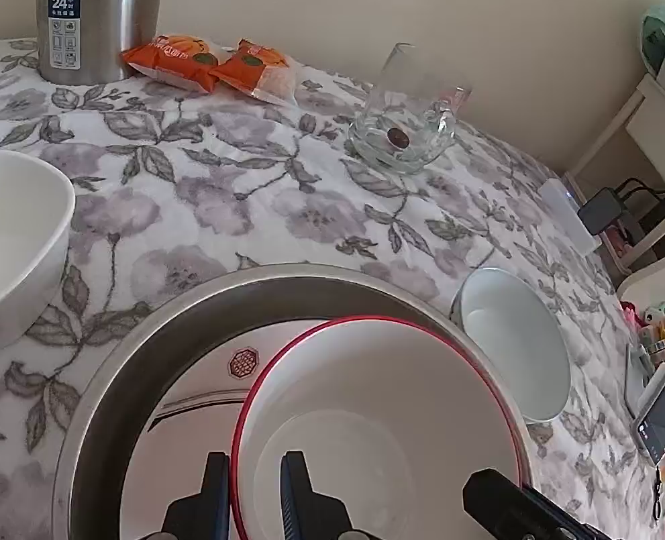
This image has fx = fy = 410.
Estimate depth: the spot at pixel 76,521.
0.102 meters

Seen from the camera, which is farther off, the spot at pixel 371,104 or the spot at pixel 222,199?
The spot at pixel 371,104

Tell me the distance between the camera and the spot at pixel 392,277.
0.314 meters

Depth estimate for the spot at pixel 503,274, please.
0.292 meters

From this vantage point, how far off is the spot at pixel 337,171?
0.359 meters

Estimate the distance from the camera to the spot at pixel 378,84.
0.362 meters

